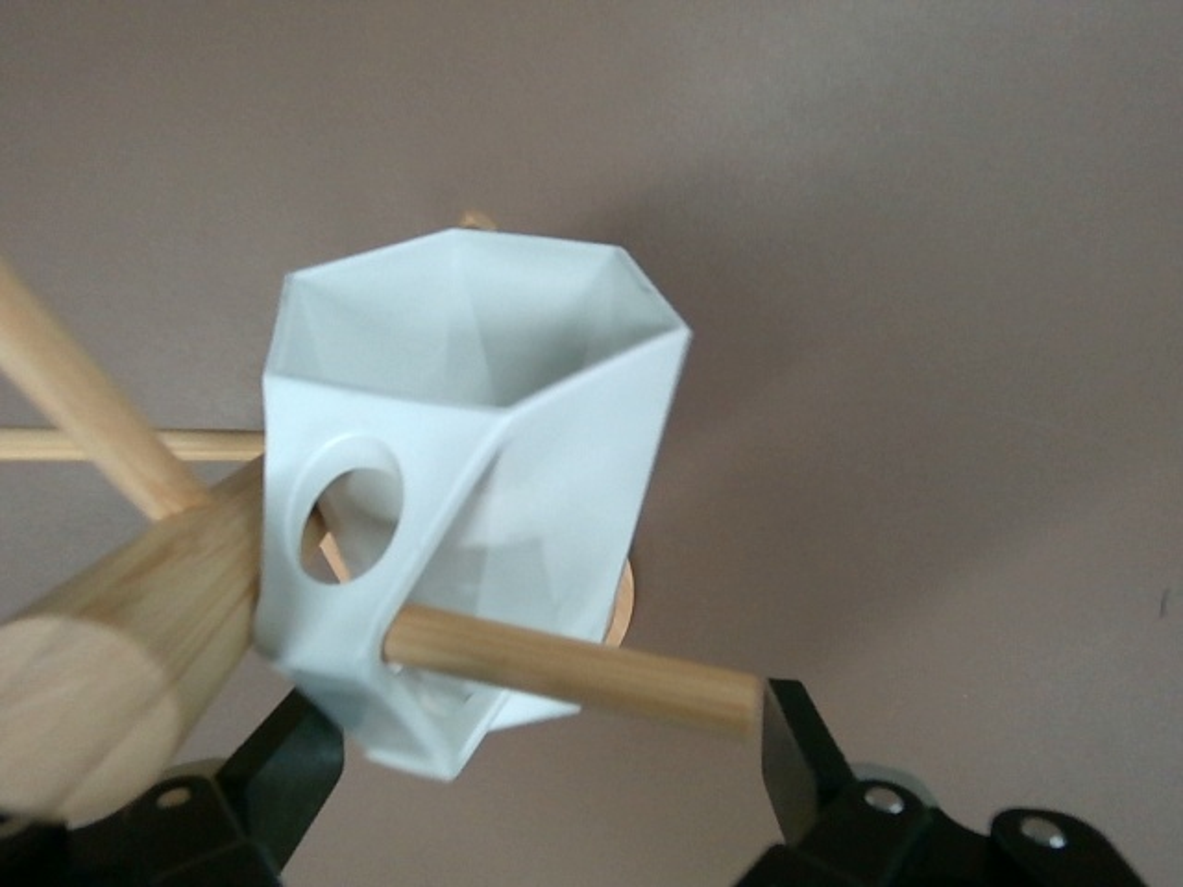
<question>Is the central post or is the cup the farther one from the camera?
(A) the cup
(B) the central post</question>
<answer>A</answer>
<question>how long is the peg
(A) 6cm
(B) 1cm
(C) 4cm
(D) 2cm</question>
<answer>A</answer>
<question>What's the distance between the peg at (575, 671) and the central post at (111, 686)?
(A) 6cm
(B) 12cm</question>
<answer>A</answer>
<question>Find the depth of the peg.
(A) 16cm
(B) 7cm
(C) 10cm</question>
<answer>C</answer>
